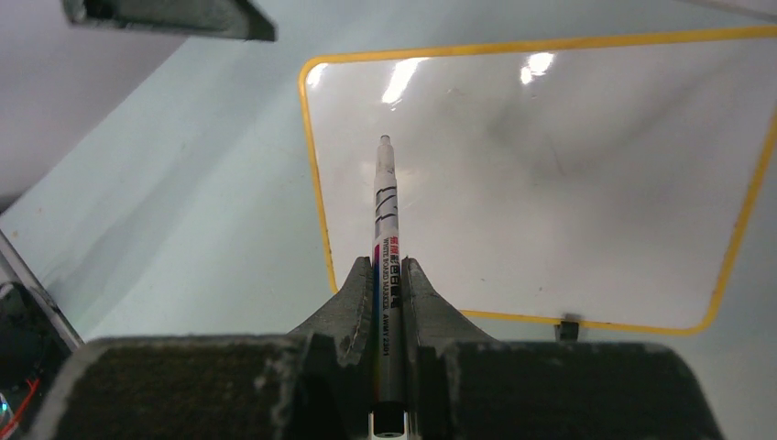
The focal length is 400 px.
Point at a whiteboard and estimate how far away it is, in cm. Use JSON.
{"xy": [584, 146], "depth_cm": 22.6}
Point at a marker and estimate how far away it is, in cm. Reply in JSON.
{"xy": [387, 306], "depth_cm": 11.1}
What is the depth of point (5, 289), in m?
0.464
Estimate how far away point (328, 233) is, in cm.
33.7
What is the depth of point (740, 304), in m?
0.302
